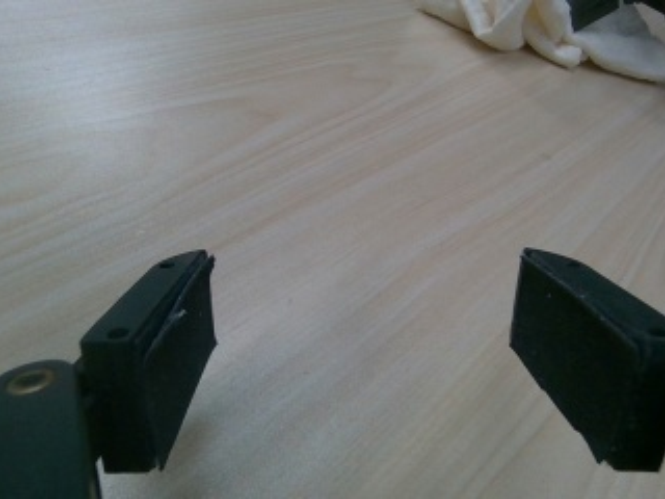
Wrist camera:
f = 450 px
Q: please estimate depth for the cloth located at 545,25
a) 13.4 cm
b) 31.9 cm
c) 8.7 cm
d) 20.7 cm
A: b) 31.9 cm
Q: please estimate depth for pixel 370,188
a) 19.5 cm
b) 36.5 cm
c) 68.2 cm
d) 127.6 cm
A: a) 19.5 cm
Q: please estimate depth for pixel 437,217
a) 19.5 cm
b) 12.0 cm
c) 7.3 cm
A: a) 19.5 cm
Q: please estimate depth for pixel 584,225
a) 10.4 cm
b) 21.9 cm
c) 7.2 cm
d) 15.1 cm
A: b) 21.9 cm
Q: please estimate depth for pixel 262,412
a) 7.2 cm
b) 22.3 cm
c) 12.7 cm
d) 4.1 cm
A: c) 12.7 cm
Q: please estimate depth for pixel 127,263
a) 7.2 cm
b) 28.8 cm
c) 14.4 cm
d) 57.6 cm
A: c) 14.4 cm
